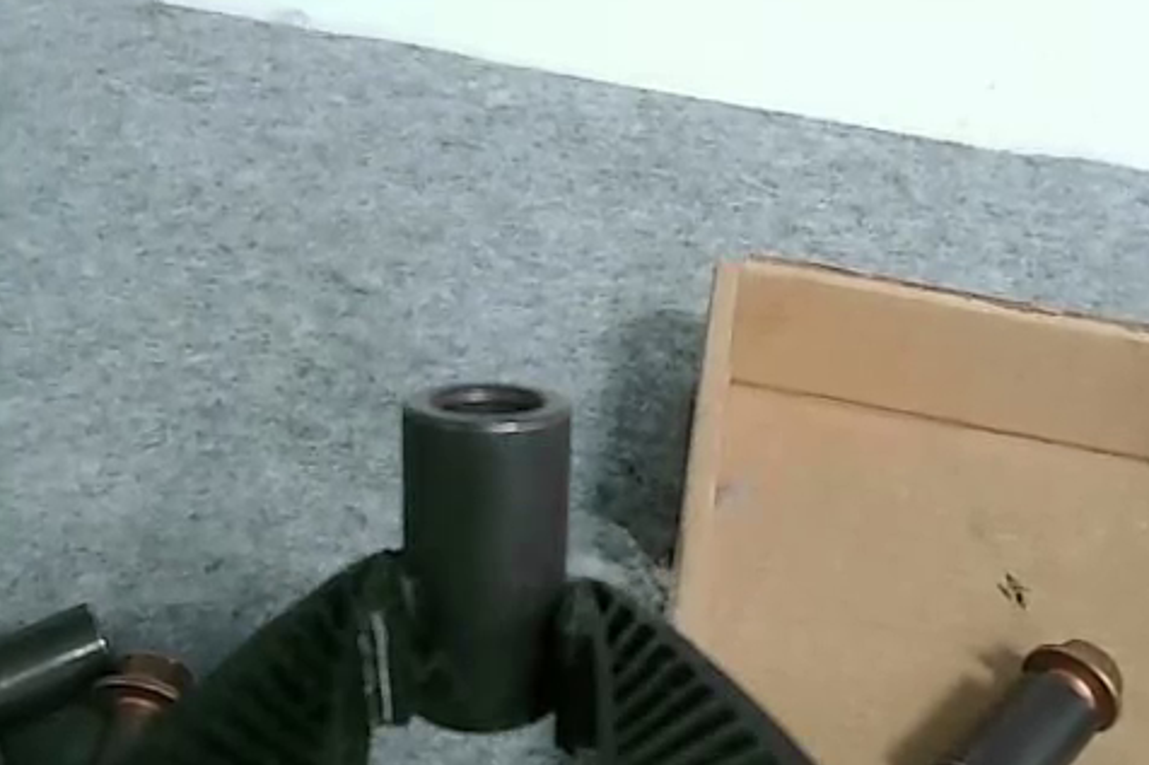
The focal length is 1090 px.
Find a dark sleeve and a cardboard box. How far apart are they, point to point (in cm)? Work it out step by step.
Dark sleeve: pixel (483, 529), depth ~ 11.9 cm
Cardboard box: pixel (875, 536), depth ~ 27.3 cm
Difference across the image ~ 9.3 cm
Depth difference = 27.3 - 11.9 = 15.4 cm
Straight-line distance = sqrt(difference across the image**2 + depth difference**2) = sqrt(9.3**2 + 15.4**2) = 18.0 cm
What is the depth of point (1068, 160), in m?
0.434
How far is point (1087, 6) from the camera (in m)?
0.400
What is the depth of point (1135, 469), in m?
0.301
